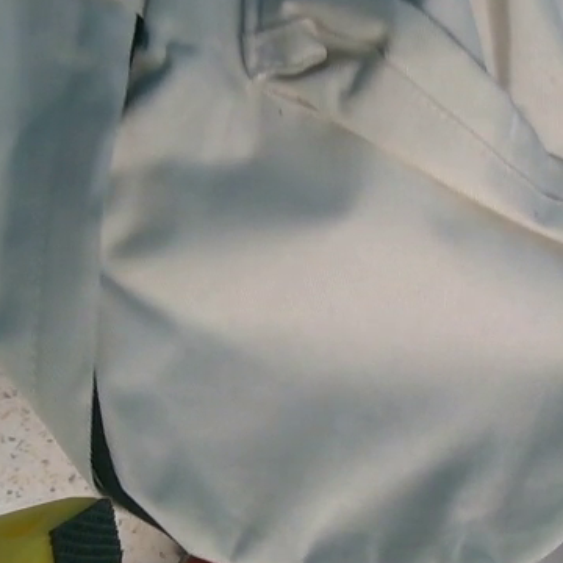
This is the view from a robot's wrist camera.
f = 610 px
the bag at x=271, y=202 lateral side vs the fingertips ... left
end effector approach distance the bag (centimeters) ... 12.9
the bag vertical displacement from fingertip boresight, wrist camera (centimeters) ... 1.2 up
